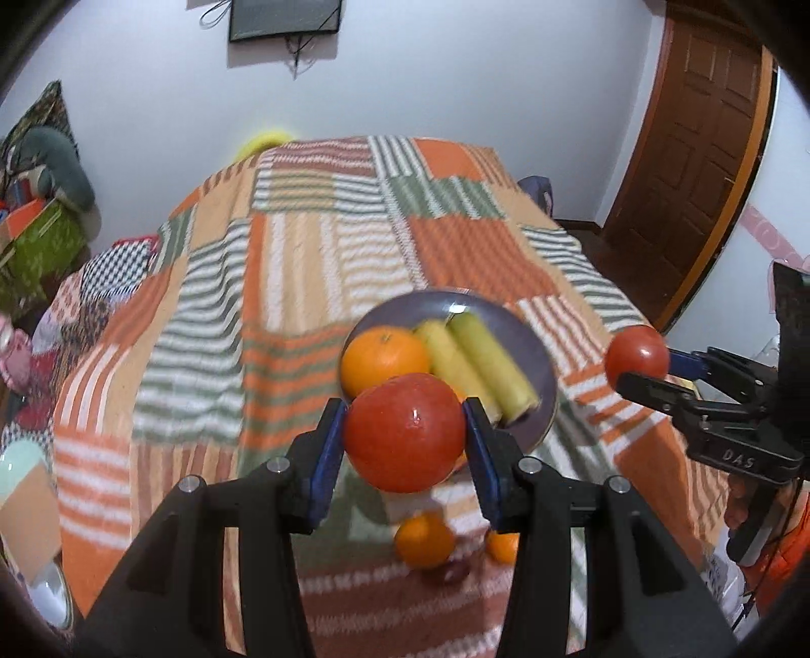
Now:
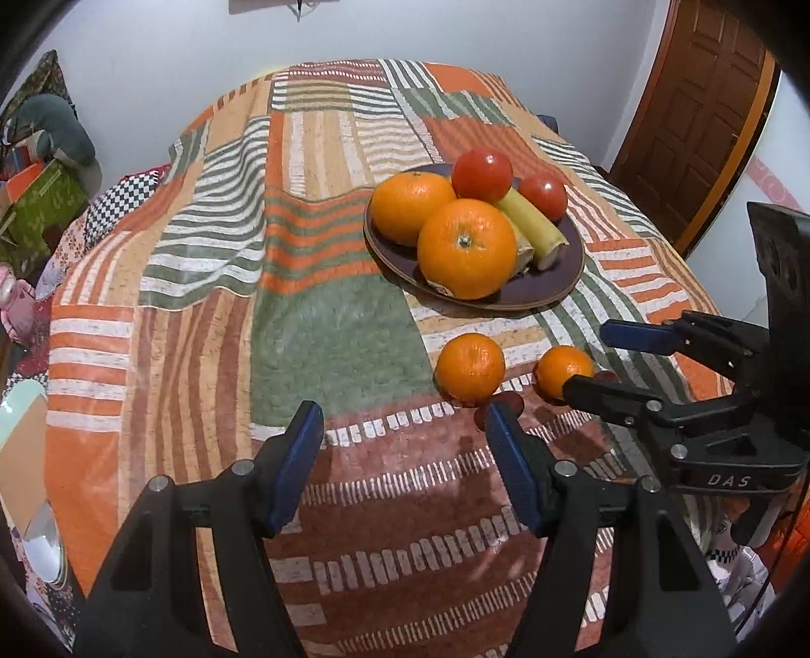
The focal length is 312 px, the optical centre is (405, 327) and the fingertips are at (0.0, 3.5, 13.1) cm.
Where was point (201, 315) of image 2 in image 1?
[191, 463]
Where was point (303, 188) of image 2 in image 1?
[280, 318]
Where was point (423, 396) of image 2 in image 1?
[385, 557]
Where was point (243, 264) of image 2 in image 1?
[225, 413]
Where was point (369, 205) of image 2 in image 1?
[341, 358]
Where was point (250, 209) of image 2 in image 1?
[230, 339]
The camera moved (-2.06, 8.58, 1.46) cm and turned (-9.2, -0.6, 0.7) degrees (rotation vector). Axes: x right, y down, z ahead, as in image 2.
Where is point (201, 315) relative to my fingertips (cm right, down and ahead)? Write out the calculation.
Match in image 1: (191, 463)
Lens distortion: too large to triangulate
Depth ≈ 17.9 cm
Right of the camera ≈ -13.9 cm
Down from the camera ≈ -0.8 cm
Offset = (right, down, depth) - fingertips = (-13.9, -0.8, 17.9) - (0.0, 3.5, 13.1) = (-13.9, -4.3, 4.8) cm
Between the fingers? no
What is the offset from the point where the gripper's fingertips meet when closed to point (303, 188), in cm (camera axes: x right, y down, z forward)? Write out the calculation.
Match in image 1: (280, 318)
Lens distortion: too large to triangulate
Depth ≈ 27.8 cm
Right of the camera ≈ -10.2 cm
Down from the camera ≈ -13.9 cm
Offset = (right, down, depth) - fingertips = (-10.2, -13.9, 27.8) - (0.0, 3.5, 13.1) = (-10.2, -17.4, 14.7) cm
Between the fingers? no
